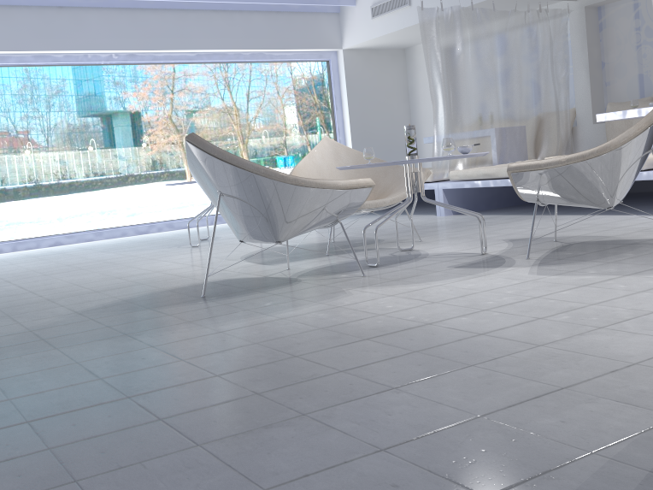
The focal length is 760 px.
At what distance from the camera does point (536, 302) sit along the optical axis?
266 centimetres

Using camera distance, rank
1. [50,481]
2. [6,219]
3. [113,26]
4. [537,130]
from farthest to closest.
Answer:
[6,219], [113,26], [537,130], [50,481]

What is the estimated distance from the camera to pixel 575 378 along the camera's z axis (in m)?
1.76

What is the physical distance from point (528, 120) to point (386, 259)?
148 inches

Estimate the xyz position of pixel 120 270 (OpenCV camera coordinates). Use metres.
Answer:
(-1.35, 0.17, 4.96)

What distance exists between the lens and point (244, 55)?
896 cm

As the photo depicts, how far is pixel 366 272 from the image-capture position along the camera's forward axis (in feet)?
12.4

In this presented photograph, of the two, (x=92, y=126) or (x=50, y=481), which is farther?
(x=92, y=126)

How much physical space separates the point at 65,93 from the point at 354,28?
146 inches

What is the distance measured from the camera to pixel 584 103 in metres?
7.78

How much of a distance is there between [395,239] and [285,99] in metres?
6.39

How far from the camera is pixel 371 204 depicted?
15.6ft

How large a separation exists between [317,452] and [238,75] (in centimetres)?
975

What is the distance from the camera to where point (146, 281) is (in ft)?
14.0

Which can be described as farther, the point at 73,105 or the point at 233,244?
the point at 73,105

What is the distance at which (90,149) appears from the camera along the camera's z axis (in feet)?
31.7

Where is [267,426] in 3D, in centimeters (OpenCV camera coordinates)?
(-13, 39, 164)

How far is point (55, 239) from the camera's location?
7.89 meters

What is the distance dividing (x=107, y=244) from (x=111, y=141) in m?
2.75

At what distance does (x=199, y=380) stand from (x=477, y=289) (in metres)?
1.35

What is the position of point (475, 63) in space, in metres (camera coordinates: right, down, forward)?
(1.38, -1.68, 7.00)

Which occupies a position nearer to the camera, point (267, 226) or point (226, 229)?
point (267, 226)

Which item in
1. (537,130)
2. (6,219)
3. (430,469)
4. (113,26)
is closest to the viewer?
(430,469)
